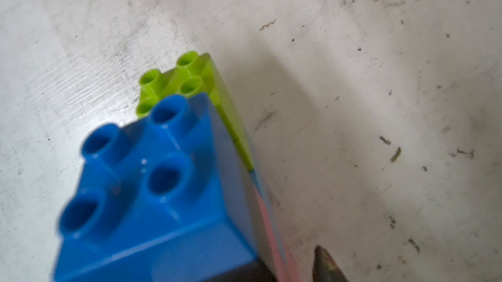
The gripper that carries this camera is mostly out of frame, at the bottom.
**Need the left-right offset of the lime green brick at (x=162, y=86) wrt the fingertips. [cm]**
left 3.3

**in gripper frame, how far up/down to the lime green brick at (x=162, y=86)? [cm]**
up 4.9

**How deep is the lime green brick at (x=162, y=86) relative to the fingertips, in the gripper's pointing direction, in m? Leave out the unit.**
0.039

